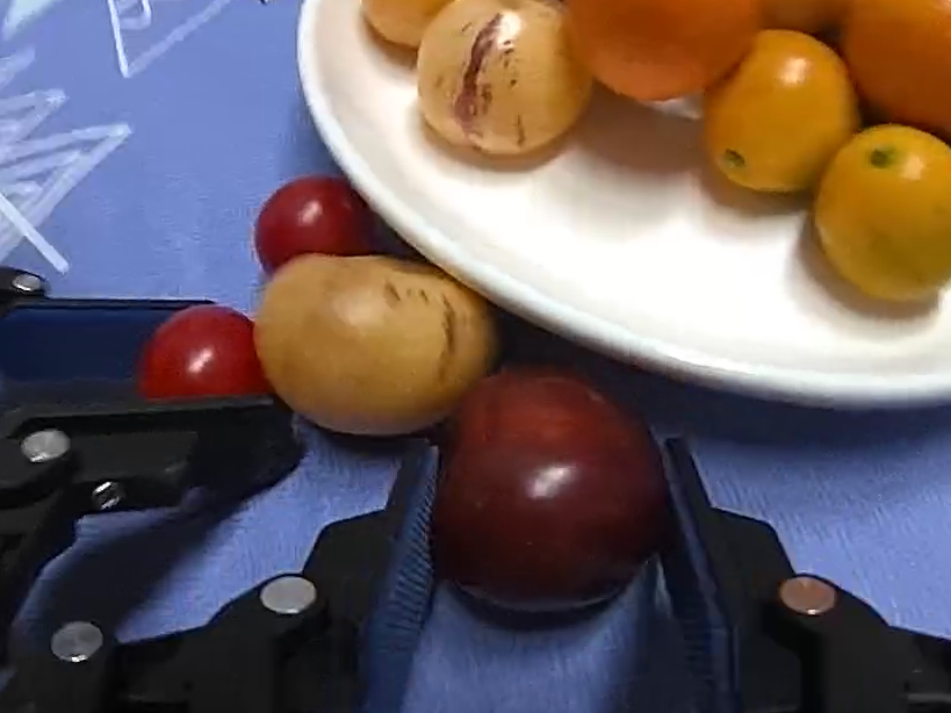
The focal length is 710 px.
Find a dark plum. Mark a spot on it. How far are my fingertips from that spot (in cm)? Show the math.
Where the fingertips would meet: at (550, 481), depth: about 12.9 cm
Dark plum: at (548, 487), depth: about 10.2 cm
Forward = object depth - fingertip depth = 10.2 - 12.9 = -2.7 cm
Right of the fingertips: about 0.0 cm
Down from the fingertips: about -0.7 cm
Distance = sqrt(forward^2 + right^2 + down^2) = sqrt((-2.7)^2 + 0.0^2 + (-0.7)^2) = 2.8 cm
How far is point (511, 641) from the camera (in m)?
0.12
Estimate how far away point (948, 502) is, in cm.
13.1
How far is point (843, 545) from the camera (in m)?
0.13
